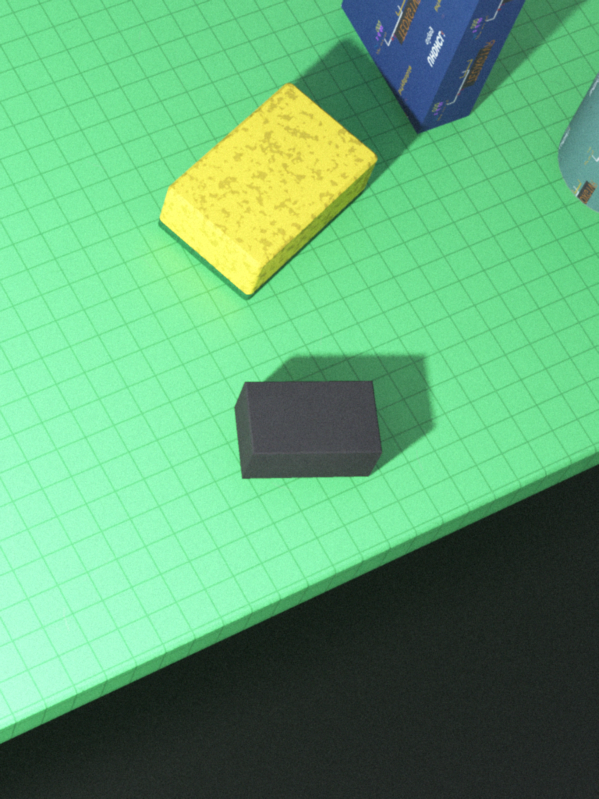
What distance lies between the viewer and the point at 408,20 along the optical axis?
1308 mm

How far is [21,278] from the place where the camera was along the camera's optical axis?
4.115 feet

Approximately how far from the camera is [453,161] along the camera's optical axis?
1.345 meters

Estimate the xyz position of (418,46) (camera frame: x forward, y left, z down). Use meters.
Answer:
(1.308, -0.067, -0.198)

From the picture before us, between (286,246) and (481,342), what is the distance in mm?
126

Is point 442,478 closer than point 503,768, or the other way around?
point 442,478

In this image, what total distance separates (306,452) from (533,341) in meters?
0.170

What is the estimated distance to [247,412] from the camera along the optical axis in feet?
3.974

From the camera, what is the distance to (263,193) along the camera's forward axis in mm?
1262

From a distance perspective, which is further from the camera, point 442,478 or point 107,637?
point 442,478

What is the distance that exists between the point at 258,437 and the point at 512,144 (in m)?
0.271

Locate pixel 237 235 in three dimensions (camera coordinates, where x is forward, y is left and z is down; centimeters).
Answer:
(124.7, 3.3, -8.8)

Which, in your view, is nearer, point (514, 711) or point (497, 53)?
point (497, 53)

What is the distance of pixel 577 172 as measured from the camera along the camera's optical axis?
1333 millimetres

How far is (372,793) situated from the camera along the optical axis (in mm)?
1871

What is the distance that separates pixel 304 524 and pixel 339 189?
0.188 m

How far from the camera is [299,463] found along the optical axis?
1.218 meters
